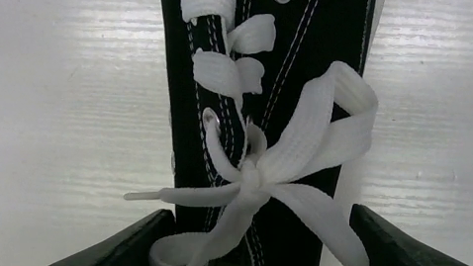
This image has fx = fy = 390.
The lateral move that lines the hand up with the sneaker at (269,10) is 4 mm right.
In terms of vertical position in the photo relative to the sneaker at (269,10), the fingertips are further down.
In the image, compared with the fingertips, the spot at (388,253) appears lower.
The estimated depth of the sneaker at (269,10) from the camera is 140 mm.
